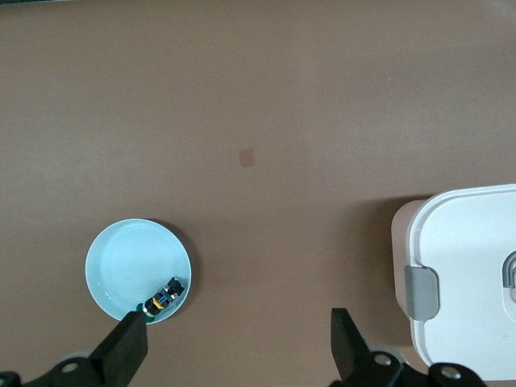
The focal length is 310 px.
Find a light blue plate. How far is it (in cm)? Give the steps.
Pixel: (135, 255)
Edges: (85, 265), (190, 275)
Span in pixels = √((190 - 85)² + (275 - 265)²) = 105 px
Real span ≈ 18.3 cm
Distance from the camera = focal length · real span / span in pixels = 310 · 18.3 / 105 = 54.0 cm
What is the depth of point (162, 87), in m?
0.52
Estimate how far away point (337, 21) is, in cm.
50.0
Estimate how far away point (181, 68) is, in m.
0.52
